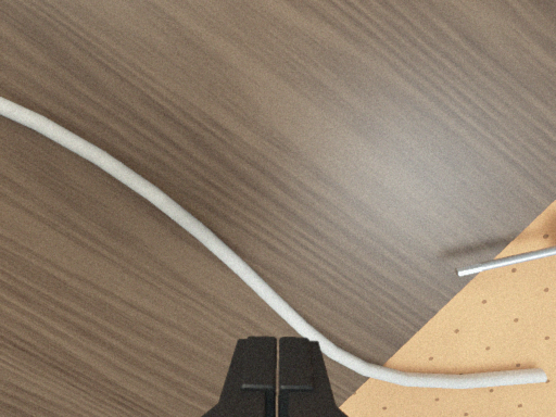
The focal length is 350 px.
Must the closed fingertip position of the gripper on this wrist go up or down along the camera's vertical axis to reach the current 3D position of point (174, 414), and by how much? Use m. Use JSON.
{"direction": "down", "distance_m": 0.074}

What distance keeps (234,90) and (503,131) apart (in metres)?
0.11

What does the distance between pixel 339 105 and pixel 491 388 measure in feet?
0.56

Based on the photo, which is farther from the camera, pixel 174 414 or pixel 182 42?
pixel 174 414

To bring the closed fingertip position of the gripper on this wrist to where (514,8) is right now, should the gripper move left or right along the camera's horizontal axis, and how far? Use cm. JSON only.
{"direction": "right", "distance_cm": 8.7}

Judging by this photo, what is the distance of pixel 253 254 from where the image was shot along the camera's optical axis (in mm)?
165

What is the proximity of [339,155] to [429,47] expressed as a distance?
53mm

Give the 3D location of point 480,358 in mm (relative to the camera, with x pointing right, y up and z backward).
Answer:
(106, -78, -181)

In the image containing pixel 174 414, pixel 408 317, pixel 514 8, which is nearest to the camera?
pixel 514 8

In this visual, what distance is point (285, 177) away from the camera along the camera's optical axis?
152 mm

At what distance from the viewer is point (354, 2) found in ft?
0.42

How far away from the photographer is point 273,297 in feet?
0.54

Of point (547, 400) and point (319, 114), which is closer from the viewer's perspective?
point (319, 114)

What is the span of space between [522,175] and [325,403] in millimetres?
130

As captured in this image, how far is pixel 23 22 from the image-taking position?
134 mm

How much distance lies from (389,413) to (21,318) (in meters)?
0.20

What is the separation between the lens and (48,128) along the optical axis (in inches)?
5.55

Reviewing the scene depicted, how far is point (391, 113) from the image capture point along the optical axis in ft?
0.46

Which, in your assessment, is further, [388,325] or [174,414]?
[174,414]

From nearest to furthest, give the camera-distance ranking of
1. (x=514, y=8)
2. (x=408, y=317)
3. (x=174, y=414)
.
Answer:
(x=514, y=8)
(x=408, y=317)
(x=174, y=414)

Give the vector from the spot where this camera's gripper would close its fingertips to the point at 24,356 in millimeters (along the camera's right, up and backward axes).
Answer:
(-138, -36, -85)

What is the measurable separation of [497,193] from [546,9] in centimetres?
7.1

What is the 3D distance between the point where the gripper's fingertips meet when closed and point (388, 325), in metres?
0.09

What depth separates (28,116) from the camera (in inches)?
5.51

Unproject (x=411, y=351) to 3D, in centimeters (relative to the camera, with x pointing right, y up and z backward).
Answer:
(6.9, -7.4, -18.1)

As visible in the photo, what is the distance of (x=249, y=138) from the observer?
147 mm

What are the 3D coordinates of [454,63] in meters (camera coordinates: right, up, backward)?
(0.068, 0.056, -0.135)
